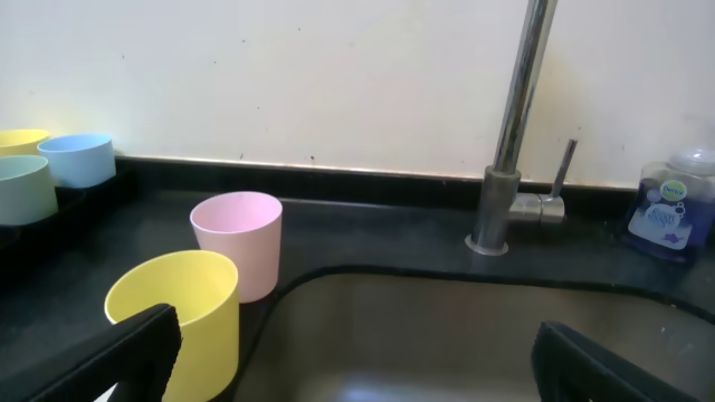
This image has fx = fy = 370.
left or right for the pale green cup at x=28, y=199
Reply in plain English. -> Left, that's it.
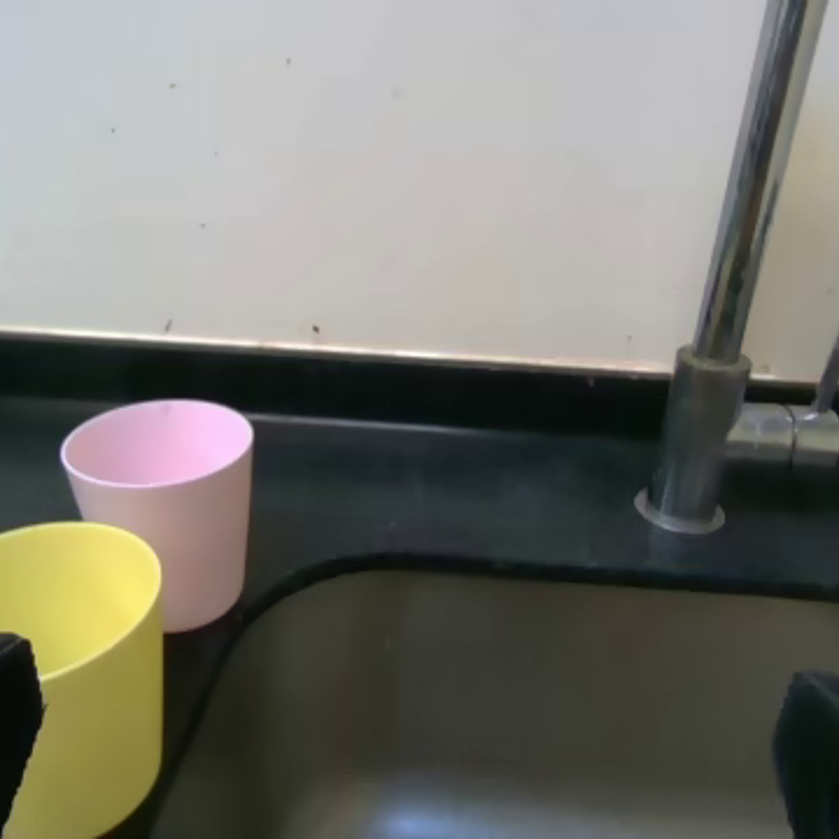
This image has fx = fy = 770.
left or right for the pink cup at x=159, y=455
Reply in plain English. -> Left, that's it.
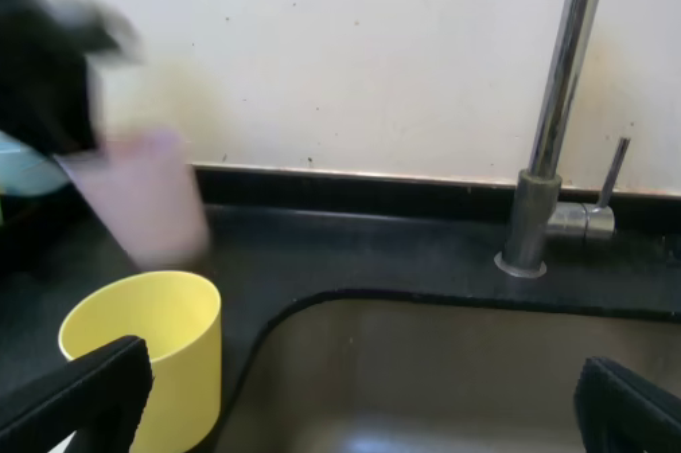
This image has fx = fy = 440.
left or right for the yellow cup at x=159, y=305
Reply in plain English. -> Left, that's it.
